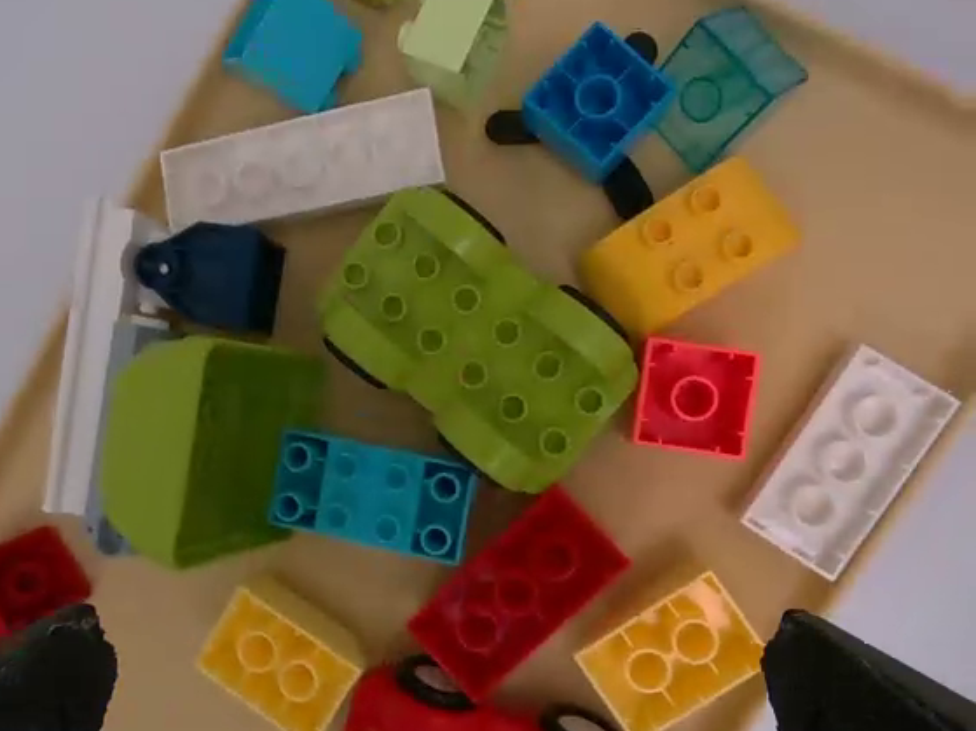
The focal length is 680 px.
Input: Which way should the tan tray seen at 868,161 slide to reach the farther side edge of the photo, left or right?
Output: Left.
Input: Which way should the small yellow block seen at 690,646 slide to reach the farther side edge of the photo, right or left?
Output: Left.
